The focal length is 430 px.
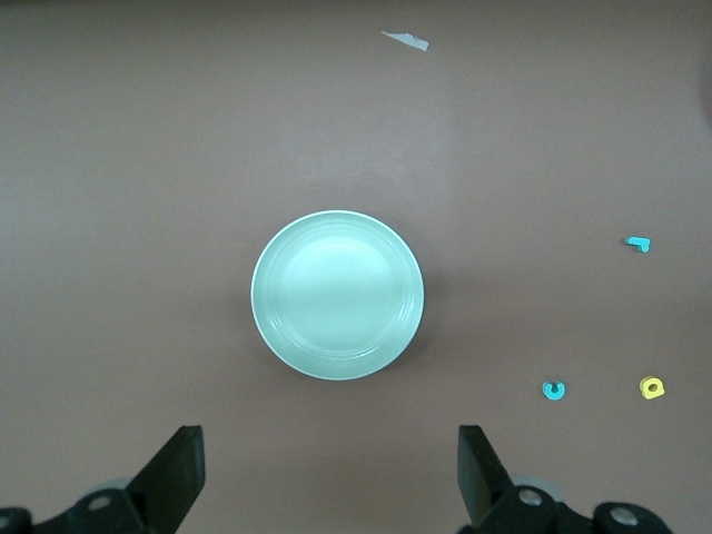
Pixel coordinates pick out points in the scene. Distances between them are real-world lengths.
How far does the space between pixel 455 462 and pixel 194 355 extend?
14.01 inches

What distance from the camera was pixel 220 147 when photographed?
1.644ft

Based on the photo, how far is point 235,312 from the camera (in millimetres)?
526

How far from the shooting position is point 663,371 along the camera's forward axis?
52.9 cm

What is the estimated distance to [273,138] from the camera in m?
0.499

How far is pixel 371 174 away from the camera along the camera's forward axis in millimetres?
503

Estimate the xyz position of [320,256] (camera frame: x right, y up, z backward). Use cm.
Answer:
(-4.5, 1.8, -51.0)

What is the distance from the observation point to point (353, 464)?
1.800ft

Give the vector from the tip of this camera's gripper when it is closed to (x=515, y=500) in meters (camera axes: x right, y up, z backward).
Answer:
(0.048, 0.007, 0.061)

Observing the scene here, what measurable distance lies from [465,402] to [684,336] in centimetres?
27.9

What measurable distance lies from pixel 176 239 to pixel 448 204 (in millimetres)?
327

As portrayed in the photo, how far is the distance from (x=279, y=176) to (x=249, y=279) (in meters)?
0.129

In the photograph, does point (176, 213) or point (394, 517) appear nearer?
point (176, 213)

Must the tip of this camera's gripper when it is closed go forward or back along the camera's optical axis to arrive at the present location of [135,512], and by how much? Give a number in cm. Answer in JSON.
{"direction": "back", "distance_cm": 6.3}

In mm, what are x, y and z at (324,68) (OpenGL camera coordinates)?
(-40, 232, -489)

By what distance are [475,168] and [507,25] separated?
16.2 cm

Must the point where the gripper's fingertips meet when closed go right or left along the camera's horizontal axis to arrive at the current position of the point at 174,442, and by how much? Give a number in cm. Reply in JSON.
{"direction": "left", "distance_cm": 4.8}

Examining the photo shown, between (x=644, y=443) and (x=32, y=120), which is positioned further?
(x=644, y=443)

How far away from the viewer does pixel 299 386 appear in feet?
1.760

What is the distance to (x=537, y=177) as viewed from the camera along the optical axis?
1.646 feet

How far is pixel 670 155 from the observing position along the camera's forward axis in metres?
0.496

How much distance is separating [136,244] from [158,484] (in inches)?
18.22

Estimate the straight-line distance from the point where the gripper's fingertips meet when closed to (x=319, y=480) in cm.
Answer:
44.1

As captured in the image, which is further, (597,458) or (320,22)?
(597,458)

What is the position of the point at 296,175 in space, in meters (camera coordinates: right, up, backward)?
(-0.074, 0.113, -0.504)
